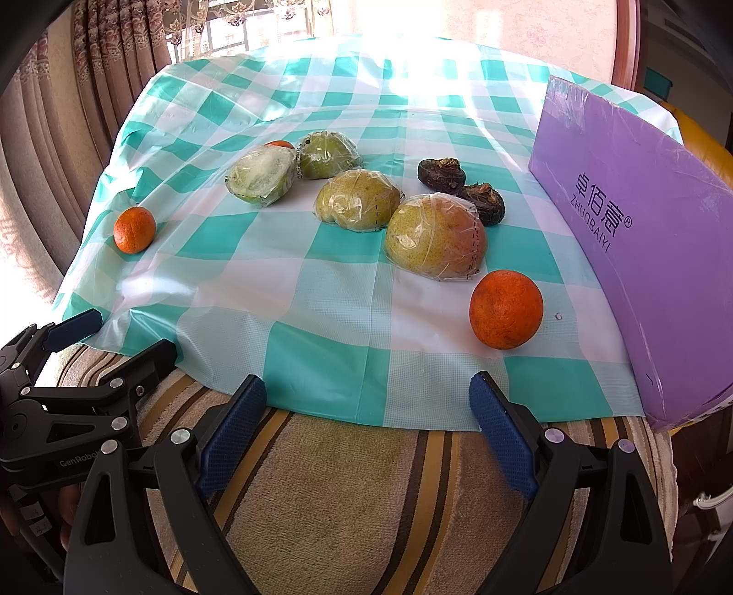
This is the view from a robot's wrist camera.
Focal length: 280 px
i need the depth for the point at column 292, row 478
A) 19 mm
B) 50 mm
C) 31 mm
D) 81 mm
D)
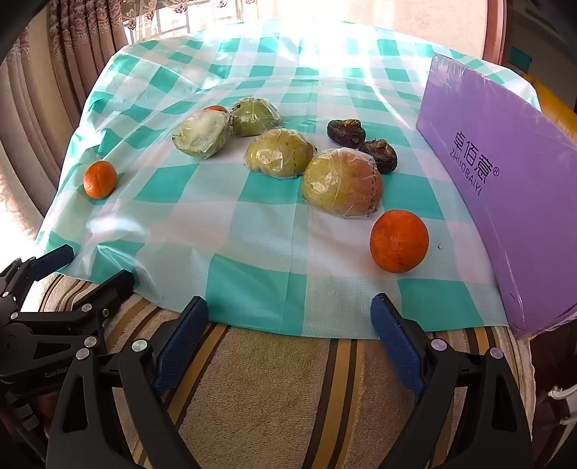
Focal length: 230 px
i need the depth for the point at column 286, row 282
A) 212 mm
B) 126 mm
B)
